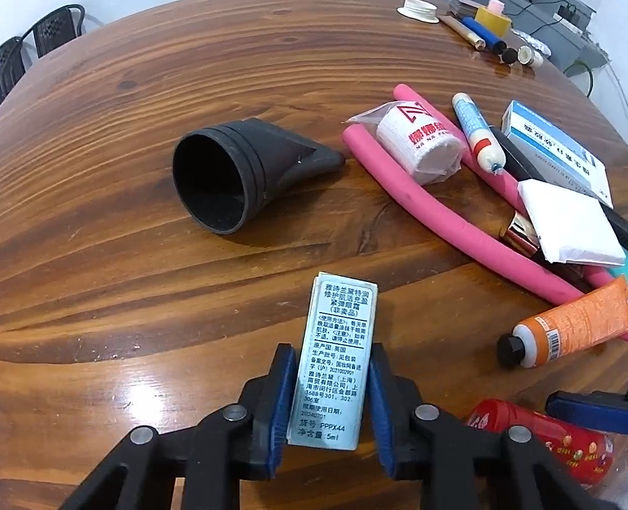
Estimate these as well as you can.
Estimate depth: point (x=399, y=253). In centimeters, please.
15.5cm or so.

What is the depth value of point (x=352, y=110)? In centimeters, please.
Point (x=352, y=110) sits about 21.1cm away.

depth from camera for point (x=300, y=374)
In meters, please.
Around 0.104m.

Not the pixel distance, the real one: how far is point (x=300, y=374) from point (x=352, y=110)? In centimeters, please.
It's about 18.5cm.

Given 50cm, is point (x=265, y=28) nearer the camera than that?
Yes.

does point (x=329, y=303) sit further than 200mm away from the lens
No.

